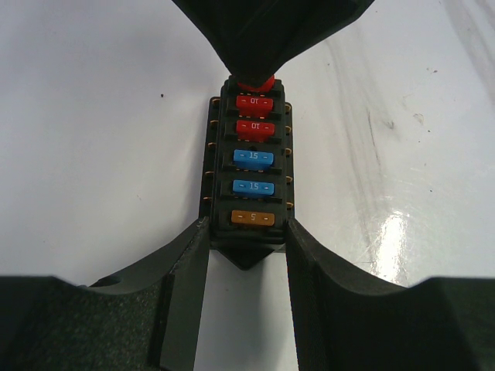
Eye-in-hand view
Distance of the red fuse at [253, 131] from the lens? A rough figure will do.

6 in.

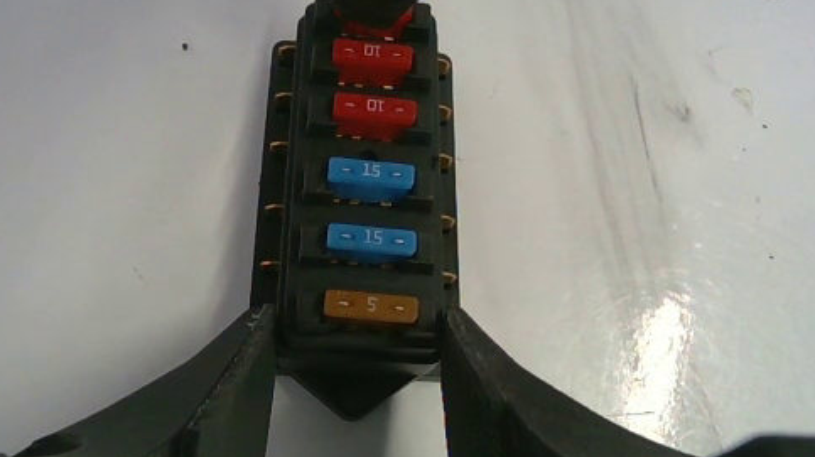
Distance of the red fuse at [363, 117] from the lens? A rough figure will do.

6 in.

